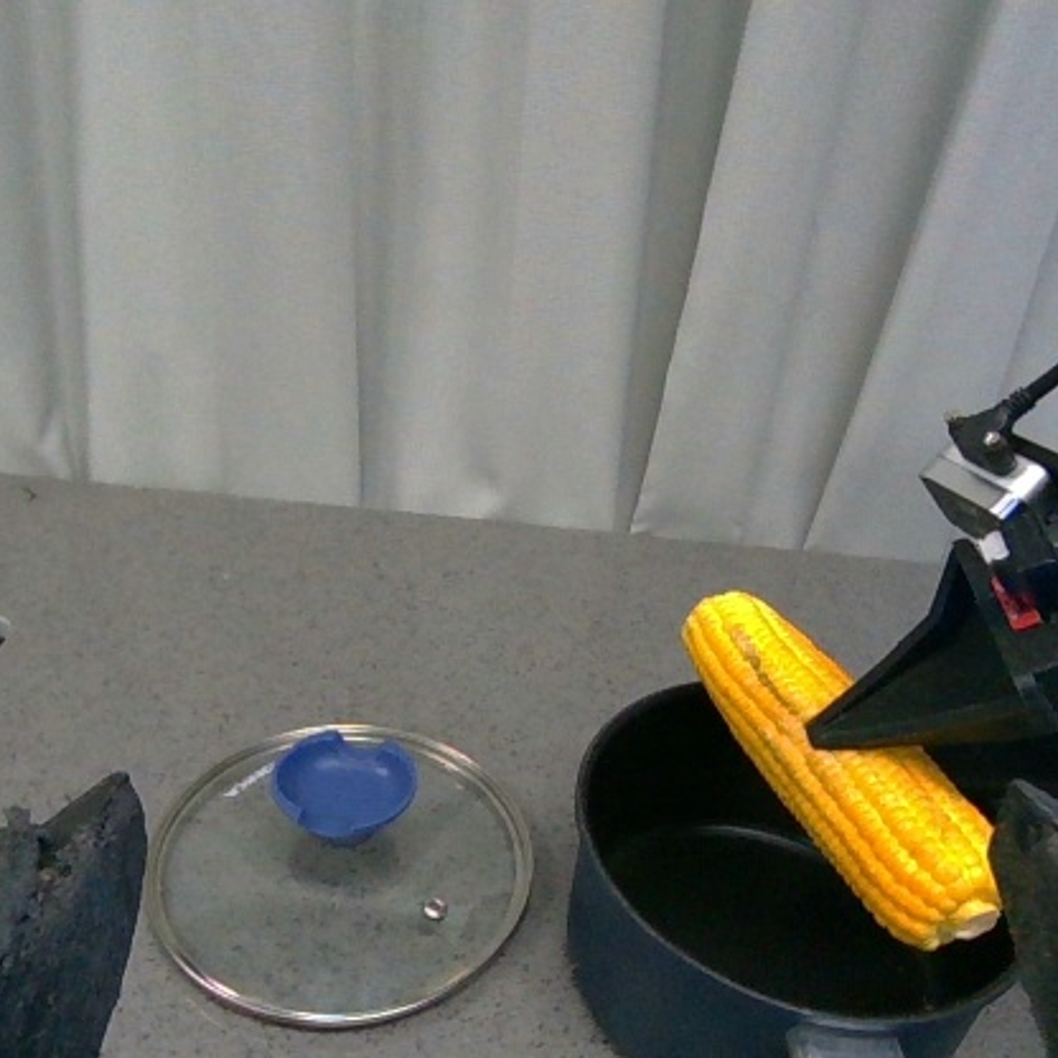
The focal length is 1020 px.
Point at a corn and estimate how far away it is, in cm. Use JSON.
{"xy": [888, 820], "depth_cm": 28.8}
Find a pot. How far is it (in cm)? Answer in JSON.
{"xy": [843, 1056], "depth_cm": 31.0}
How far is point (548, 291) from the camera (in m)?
0.640
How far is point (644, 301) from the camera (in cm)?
65.2
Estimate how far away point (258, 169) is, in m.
0.616
